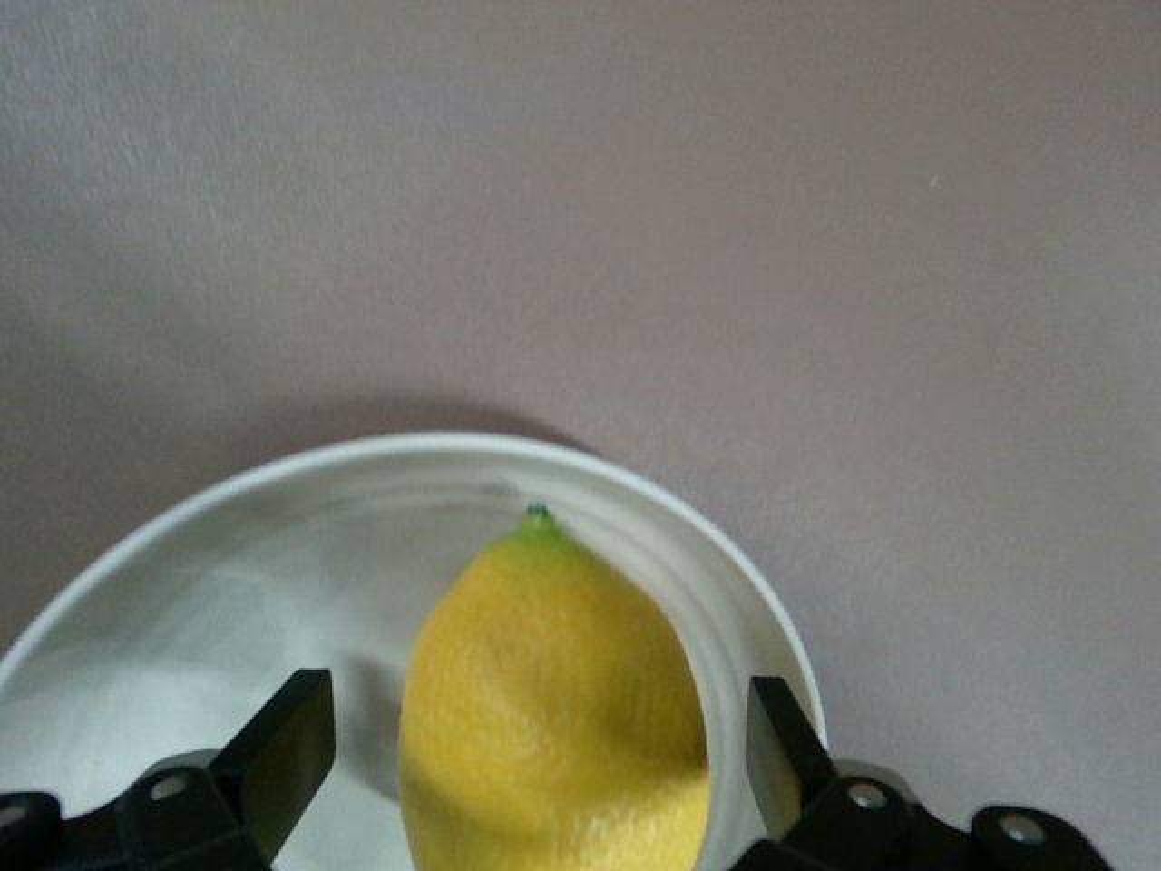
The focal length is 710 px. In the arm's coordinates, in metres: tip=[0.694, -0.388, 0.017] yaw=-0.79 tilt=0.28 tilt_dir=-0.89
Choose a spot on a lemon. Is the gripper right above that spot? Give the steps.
Lemon: at (554, 733)
Where the gripper would land: (542, 709)
Gap right in the image ≈ -0.006 m
Gap up in the image ≈ 0.016 m, after correcting for the viewing angle (in raw pixels, the point is below the landing spot)
Image right, in the arm's axes = (cos(yaw), sin(yaw)) = (cos(-0.79), sin(-0.79)) = (0.704, -0.710)
Image up, in the arm's axes = (-sin(yaw), cos(yaw)) = (0.710, 0.704)
Move = gap right × image right + gap up × image up = -0.006 × (0.704, -0.710) + 0.016 × (0.710, 0.704) = (0.007, 0.016) m
New position = tip + move = (0.694, -0.388) + (0.007, 0.016) = (0.701, -0.372) m
Length of the move = √(0.007² + 0.016²) = 0.017 m
Lined up (within 0.02 m)? 0.017 < 0.02, so yes
